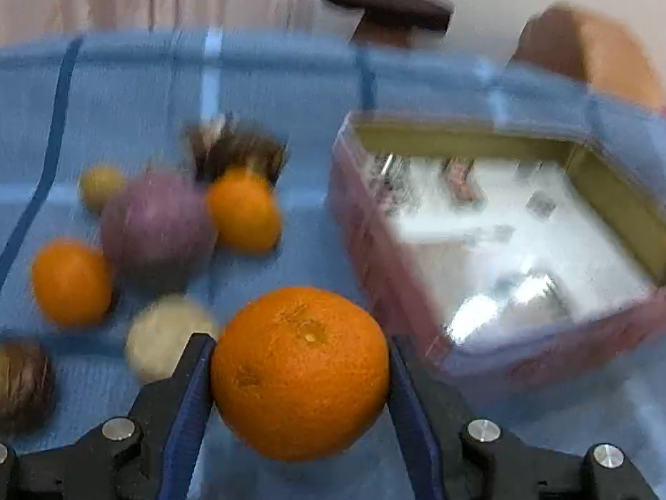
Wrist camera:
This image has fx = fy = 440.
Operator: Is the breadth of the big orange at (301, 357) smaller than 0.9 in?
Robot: no
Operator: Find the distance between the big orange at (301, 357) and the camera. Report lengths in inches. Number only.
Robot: 3.8
